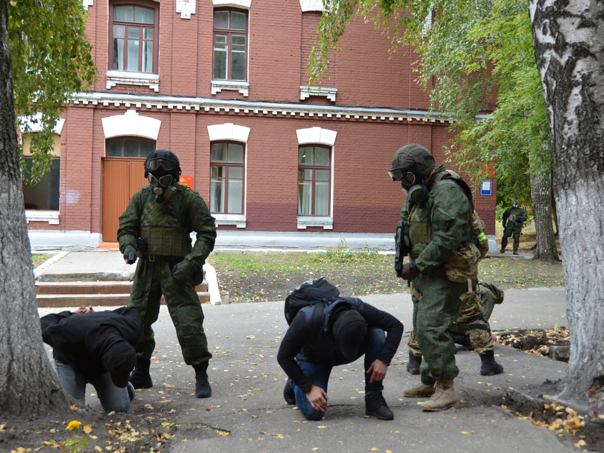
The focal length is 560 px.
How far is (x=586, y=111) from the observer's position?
12.2 feet

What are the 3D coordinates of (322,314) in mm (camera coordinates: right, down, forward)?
(133, 579, 3657)

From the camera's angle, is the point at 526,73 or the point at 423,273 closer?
the point at 423,273

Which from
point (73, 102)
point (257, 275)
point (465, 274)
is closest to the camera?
point (465, 274)

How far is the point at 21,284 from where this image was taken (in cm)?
333

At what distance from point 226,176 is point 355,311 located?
12.5 meters

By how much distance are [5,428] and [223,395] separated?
182 centimetres

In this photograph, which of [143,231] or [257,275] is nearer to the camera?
[143,231]

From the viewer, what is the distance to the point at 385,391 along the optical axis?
454cm

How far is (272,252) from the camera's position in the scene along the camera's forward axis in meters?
14.8

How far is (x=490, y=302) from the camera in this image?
231 inches

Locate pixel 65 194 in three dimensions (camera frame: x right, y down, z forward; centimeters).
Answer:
(-624, -86, 1457)

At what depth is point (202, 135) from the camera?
1522 centimetres

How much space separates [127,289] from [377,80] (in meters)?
10.1

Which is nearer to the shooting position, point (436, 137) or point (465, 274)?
point (465, 274)

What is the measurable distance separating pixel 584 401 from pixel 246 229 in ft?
41.2

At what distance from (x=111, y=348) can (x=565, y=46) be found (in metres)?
3.57

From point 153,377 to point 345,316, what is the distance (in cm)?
235

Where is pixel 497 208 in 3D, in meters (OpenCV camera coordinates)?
(12.50, -1.15, 36.07)

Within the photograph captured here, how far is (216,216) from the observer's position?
15356mm

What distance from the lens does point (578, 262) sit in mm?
3773

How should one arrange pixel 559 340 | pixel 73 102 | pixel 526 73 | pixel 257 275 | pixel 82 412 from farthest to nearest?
pixel 73 102 > pixel 257 275 > pixel 526 73 > pixel 559 340 > pixel 82 412

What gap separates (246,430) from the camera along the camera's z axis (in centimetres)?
365
